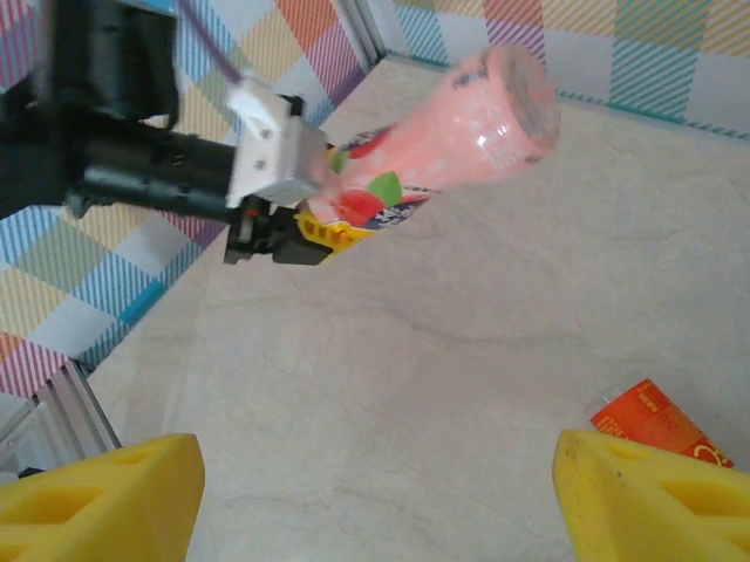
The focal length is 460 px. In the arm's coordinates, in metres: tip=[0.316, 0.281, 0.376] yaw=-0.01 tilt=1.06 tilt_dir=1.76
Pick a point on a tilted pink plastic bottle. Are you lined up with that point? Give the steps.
Tilted pink plastic bottle: at (469, 129)
Where the gripper would land if lowered vertically: (522, 544)
Offset right in the picture ≈ 0.026 m, ignoring height (the point only appears left of the landing spot because of the viewpoint)
Offset up in the picture ≈ 0.168 m
Picture right, in the arm's axes = (cos(yaw), sin(yaw)) = (cos(-0.01), sin(-0.01)) = (1.000, -0.010)
Picture up, in the arm's axes = (-sin(yaw), cos(yaw)) = (0.010, 1.000)
Move = offset right * picture right + offset up * picture up = 0.026 * (1.000, -0.010) + 0.168 * (0.010, 1.000) = (0.028, 0.168) m
Goal = tip + move = (0.316, 0.281) + (0.028, 0.168) = (0.344, 0.449) m
Distance to move = sqrt(0.028^2 + 0.168^2) = 0.170 m
Lined up (within 0.02 m)? 0.170 >= 0.02, so no
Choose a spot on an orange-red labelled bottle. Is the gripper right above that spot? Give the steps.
Orange-red labelled bottle: at (650, 424)
Where the gripper would land if lowered vertically: (522, 544)
Offset right in the picture ≈ 0.109 m
Offset up in the picture ≈ 0.072 m
Picture right, in the arm's axes = (cos(yaw), sin(yaw)) = (cos(-0.01), sin(-0.01)) = (1.000, -0.010)
Picture up, in the arm's axes = (-sin(yaw), cos(yaw)) = (0.010, 1.000)
Move = offset right * picture right + offset up * picture up = 0.109 * (1.000, -0.010) + 0.072 * (0.010, 1.000) = (0.110, 0.071) m
Goal = tip + move = (0.316, 0.281) + (0.110, 0.071) = (0.426, 0.352) m
Distance to move = sqrt(0.110^2 + 0.071^2) = 0.131 m
Lined up (within 0.02 m)? 0.131 >= 0.02, so no
